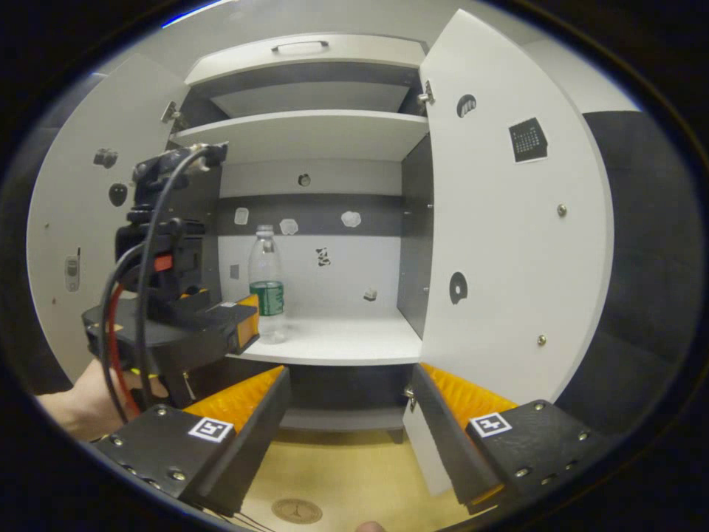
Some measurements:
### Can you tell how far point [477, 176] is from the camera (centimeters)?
21.5 centimeters

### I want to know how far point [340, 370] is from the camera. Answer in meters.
0.605 meters

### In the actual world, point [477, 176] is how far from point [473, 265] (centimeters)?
11.2 centimeters

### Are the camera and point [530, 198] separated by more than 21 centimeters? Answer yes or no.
No

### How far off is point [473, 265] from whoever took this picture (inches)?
9.3 inches

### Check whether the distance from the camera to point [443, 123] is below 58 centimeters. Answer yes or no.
Yes

